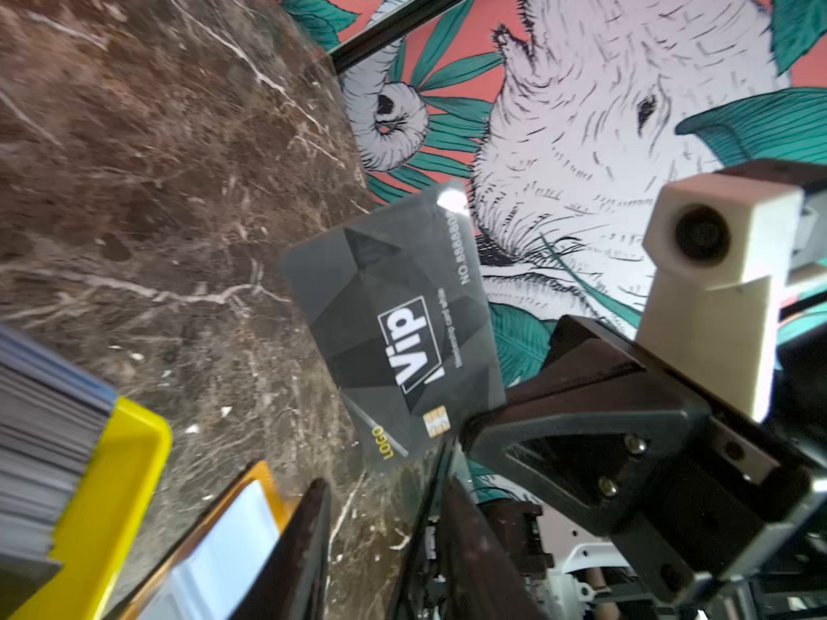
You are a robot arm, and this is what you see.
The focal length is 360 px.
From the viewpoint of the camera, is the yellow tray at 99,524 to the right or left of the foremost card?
left

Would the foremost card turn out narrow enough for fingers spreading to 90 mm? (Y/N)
Y

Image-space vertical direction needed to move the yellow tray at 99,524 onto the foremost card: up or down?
up

